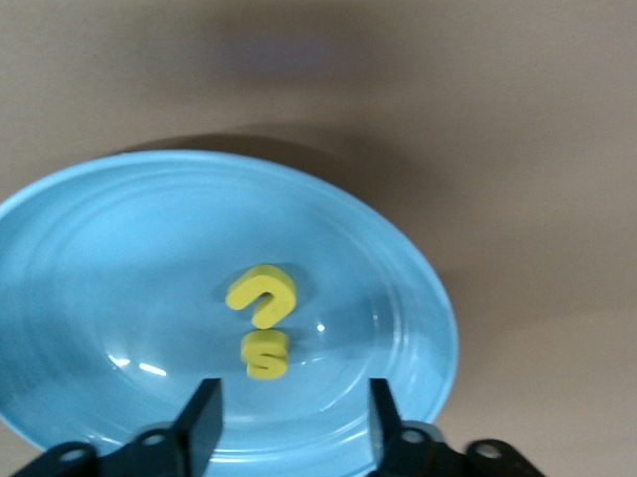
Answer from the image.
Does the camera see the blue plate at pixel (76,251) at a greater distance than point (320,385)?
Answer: no
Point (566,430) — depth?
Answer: 23.4 cm
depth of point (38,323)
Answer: 16.8 cm
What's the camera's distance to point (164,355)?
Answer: 18.6 cm
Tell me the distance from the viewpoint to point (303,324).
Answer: 17.9 cm
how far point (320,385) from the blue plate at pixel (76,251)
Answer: 12.2 cm
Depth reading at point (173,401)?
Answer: 20.1 cm
